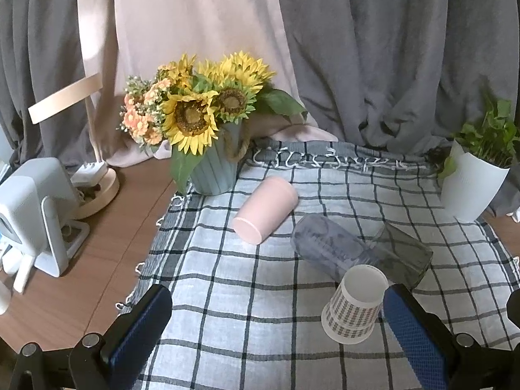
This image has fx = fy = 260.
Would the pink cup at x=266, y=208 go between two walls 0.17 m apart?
yes
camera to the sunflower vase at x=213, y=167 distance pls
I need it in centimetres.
~46.4 cm
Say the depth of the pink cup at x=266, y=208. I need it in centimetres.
~40.2 cm
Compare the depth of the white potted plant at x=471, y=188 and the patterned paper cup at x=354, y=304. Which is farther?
the white potted plant
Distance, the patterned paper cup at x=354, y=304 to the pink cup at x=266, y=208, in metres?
~0.209 m
